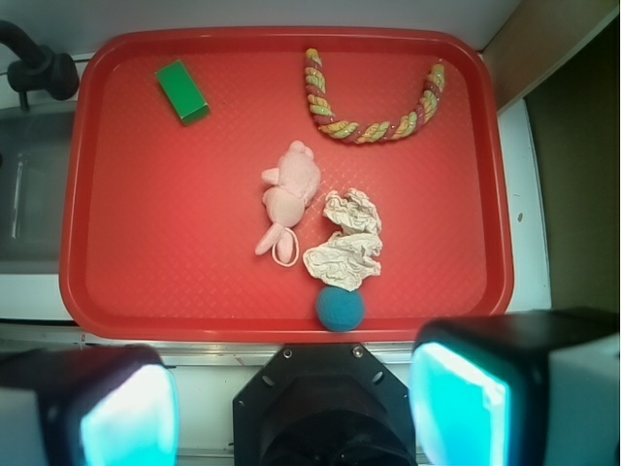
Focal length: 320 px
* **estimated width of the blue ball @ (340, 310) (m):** 0.040
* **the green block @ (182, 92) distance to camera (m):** 0.297
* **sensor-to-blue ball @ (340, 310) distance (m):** 0.255
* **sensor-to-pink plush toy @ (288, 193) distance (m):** 0.267
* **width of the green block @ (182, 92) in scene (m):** 0.030
